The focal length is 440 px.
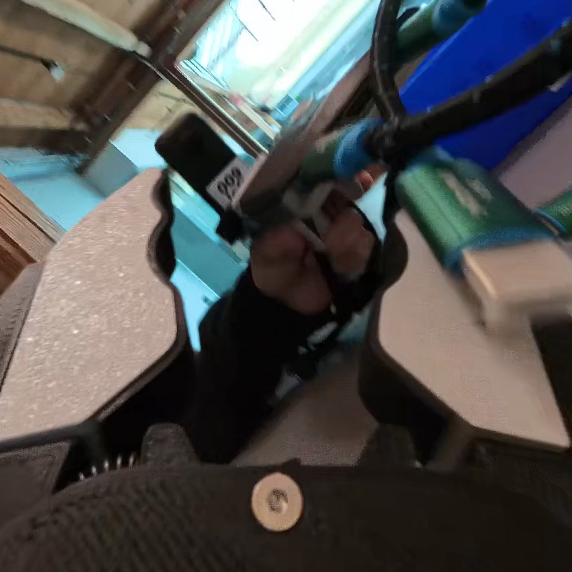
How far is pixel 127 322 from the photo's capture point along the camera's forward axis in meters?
0.079

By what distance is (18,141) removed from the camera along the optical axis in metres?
4.477

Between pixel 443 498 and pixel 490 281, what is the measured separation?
35 mm

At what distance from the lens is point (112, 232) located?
0.317 feet

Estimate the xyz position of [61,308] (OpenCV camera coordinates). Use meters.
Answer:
(-0.041, 0.003, 0.081)

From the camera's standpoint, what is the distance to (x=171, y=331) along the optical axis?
0.078 metres

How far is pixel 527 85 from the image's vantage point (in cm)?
7.2

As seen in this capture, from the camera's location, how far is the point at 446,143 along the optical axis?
0.346 metres

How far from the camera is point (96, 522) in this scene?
0.179 feet

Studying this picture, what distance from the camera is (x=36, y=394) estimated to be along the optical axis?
2.73 inches

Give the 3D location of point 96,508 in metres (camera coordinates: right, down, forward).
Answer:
(-0.021, 0.024, 0.055)

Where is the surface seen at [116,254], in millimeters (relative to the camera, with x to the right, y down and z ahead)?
(-35, -8, 91)

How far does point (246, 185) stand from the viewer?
224 millimetres
